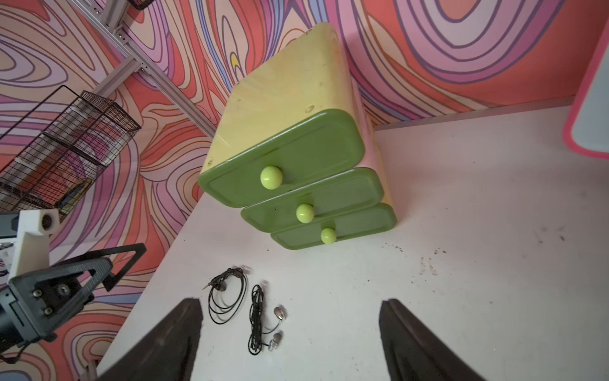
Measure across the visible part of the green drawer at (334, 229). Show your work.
Real span: about 19.9 cm
Endpoints: (281, 245), (394, 213)
Span in pixels = sqrt((394 - 281)^2 + (245 - 213)^2) = 117 px
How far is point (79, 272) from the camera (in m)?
0.27
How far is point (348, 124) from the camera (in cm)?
19.4
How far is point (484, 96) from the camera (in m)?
0.35
